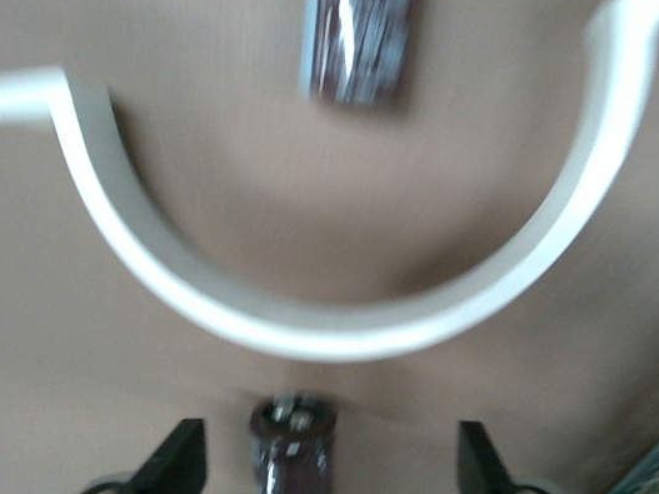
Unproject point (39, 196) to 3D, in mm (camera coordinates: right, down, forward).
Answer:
(-101, -17, 176)

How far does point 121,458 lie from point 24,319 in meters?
0.065

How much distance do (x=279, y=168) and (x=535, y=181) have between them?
80mm

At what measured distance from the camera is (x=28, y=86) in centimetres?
14.3

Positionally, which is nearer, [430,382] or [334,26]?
[334,26]

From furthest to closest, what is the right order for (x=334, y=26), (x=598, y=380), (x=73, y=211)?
(x=73, y=211), (x=598, y=380), (x=334, y=26)

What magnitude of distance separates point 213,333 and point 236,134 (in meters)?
0.070

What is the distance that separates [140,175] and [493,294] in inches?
4.74

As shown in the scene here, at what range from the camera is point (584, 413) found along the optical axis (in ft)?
0.514

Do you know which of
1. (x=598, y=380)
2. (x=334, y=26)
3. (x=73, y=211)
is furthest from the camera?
(x=73, y=211)

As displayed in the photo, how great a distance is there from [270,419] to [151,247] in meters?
0.067

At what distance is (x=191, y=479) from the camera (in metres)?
0.142

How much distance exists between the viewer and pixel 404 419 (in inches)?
6.66

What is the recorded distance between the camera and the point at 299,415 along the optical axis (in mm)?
161

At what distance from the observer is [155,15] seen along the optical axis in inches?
6.14

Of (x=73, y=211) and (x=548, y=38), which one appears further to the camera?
(x=73, y=211)

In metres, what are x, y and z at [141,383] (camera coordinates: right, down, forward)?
(-0.070, 0.051, 0.185)

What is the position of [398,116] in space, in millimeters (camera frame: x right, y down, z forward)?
(21, -40, 149)

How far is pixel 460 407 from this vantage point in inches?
6.47

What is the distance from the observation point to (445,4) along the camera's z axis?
0.140 meters

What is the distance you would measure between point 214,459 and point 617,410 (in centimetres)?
14.8

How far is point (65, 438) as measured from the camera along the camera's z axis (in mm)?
196
